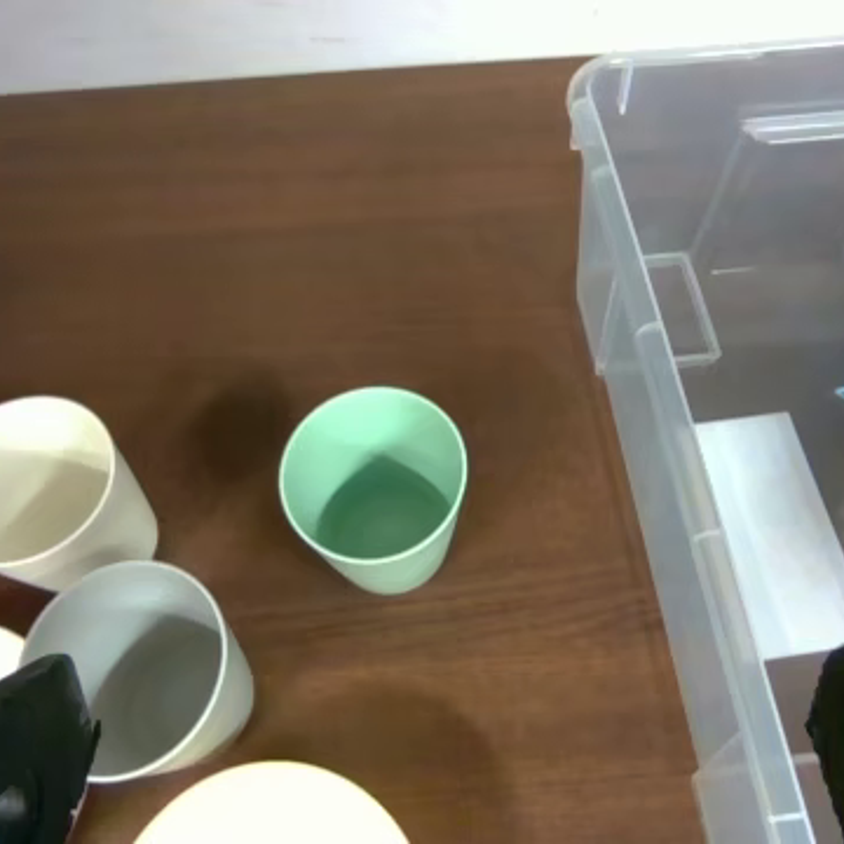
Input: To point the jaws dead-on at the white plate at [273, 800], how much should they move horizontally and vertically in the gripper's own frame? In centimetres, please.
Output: Left by 7.4 centimetres, down by 19.7 centimetres
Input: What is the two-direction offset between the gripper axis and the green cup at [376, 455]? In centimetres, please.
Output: Left by 4.0 centimetres, down by 10.4 centimetres
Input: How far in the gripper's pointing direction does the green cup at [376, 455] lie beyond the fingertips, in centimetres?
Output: 25.4 centimetres
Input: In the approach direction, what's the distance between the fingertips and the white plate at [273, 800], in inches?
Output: 5.3 inches
